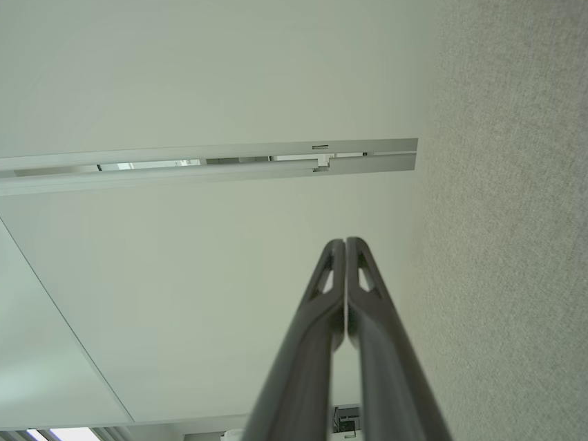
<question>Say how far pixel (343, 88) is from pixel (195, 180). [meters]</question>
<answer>0.387 m.</answer>
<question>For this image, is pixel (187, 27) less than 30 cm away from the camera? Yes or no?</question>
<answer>No.</answer>
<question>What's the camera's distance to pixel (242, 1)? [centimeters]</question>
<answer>61.3 cm.</answer>
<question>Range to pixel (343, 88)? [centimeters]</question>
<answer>67.9 cm.</answer>
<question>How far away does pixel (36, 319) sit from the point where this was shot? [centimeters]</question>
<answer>105.3 cm.</answer>
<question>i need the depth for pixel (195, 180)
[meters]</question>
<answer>0.805 m.</answer>
